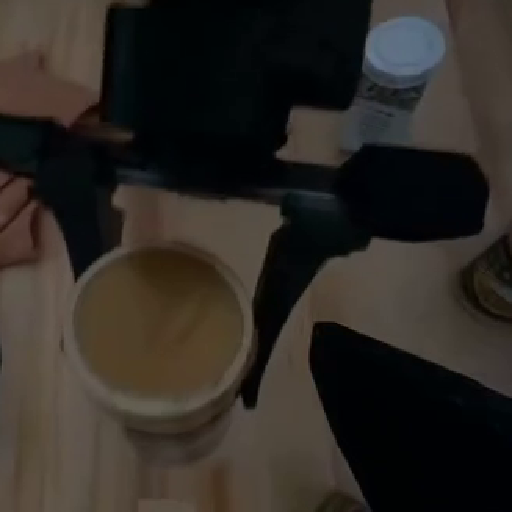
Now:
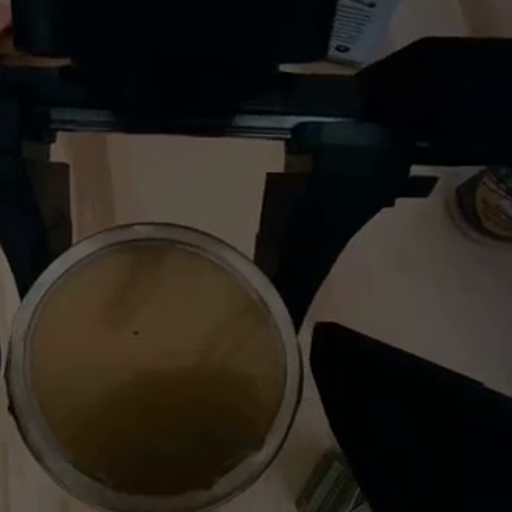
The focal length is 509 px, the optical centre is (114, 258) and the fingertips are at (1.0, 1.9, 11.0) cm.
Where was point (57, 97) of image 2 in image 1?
[121, 159]
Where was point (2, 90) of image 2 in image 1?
[85, 151]
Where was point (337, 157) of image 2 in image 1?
[308, 216]
